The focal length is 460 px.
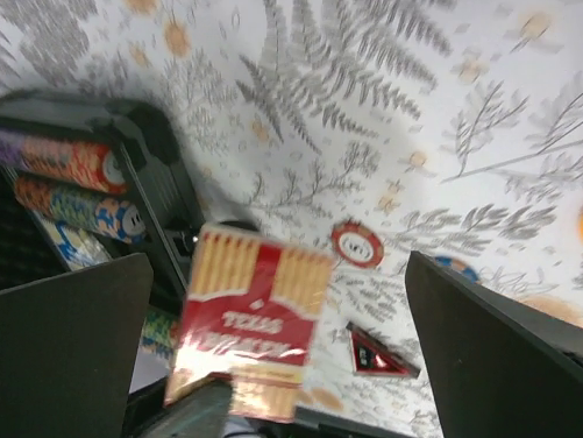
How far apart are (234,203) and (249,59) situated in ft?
0.433

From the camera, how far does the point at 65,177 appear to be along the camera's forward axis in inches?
13.74

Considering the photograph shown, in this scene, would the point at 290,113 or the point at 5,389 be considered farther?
the point at 290,113

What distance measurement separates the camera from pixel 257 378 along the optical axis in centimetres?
22.5

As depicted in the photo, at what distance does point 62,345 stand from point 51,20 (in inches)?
13.60

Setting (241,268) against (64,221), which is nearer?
(241,268)

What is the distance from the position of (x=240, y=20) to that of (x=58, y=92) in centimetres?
21.8

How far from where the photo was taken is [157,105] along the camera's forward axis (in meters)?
0.348

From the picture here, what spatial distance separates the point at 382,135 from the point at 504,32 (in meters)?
0.083

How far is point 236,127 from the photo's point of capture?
0.318m

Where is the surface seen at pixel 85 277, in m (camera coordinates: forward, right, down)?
(0.105, -0.048, 0.014)

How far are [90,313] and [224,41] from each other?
0.214 metres

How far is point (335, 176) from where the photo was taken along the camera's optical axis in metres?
0.298

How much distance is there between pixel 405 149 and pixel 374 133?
0.066 ft

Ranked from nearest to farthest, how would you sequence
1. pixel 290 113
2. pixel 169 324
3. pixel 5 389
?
pixel 5 389 → pixel 290 113 → pixel 169 324

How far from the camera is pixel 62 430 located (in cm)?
9.7

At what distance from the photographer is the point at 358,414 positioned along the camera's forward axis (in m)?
0.490

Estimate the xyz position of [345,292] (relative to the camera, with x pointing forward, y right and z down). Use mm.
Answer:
(371, 43, 60)

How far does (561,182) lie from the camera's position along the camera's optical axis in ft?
0.728

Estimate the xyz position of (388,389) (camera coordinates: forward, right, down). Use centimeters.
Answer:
(42.7, 9.0, 15.9)

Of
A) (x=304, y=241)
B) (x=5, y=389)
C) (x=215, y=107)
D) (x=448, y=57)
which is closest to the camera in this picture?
(x=5, y=389)

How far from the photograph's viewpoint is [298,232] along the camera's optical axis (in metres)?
0.353

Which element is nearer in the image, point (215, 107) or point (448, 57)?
point (448, 57)
